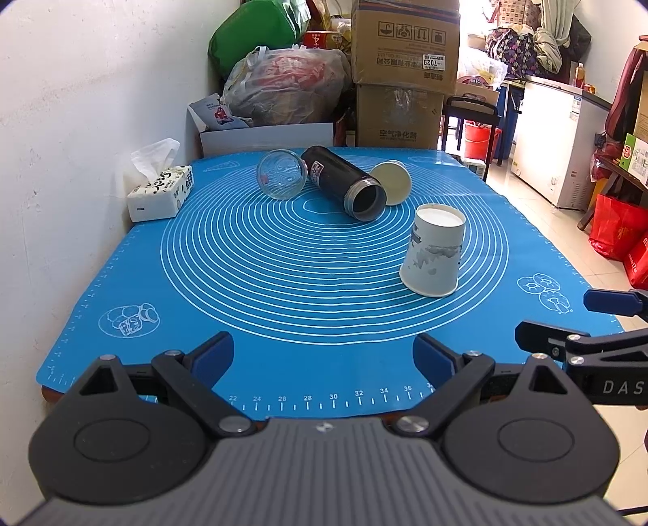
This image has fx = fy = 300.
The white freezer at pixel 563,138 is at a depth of 1370 millimeters.
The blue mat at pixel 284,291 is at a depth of 313 millimeters.
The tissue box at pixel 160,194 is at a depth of 427 millimeters.
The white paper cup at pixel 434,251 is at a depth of 276 millimeters.
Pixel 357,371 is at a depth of 234 millimeters.
